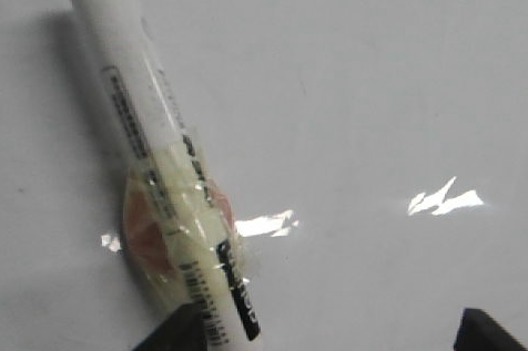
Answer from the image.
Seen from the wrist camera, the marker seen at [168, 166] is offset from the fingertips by 42 mm to the left.
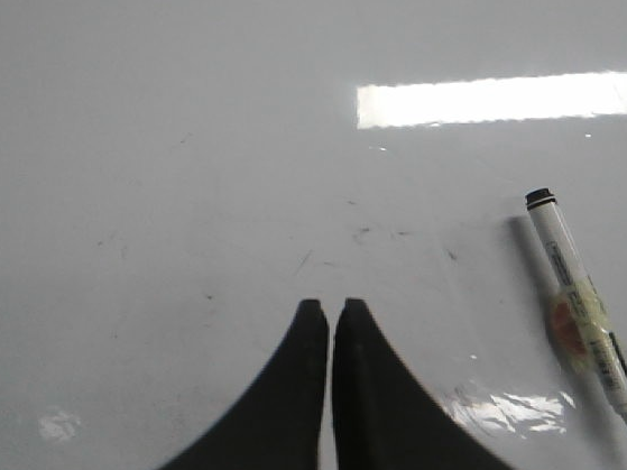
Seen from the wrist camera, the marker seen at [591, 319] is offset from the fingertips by 131 mm to the right.
